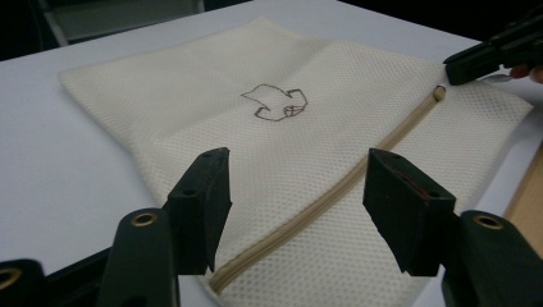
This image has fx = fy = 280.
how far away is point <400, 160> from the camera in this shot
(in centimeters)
9.2

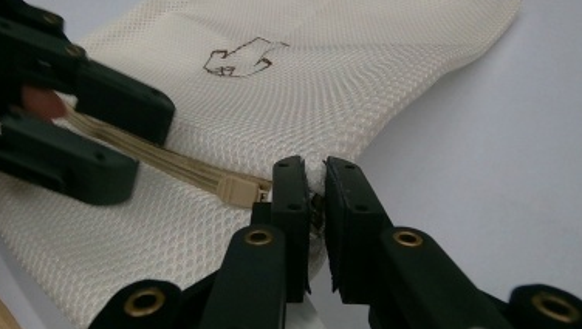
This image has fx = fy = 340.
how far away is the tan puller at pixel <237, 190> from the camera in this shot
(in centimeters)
11.6

